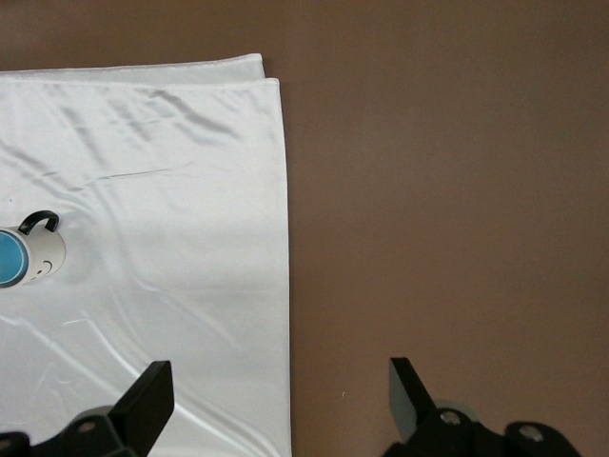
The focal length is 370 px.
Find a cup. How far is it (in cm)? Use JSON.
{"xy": [9, 259], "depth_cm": 52.4}
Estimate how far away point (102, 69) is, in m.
0.582
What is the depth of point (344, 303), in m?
0.621
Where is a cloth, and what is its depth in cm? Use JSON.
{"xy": [171, 190], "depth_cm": 60.2}
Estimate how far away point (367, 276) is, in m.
0.615
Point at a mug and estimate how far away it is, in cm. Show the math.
Location: (43, 255)
Opposite edges: (22, 221), (35, 279)
Apparent size = sqrt((35 - 22)^2 + (279 - 221)^2) = 59 px
Actual size: about 9.1 cm
Depth = focal length * actual size / apparent size = 370 * 9.1 / 59 = 57.1 cm
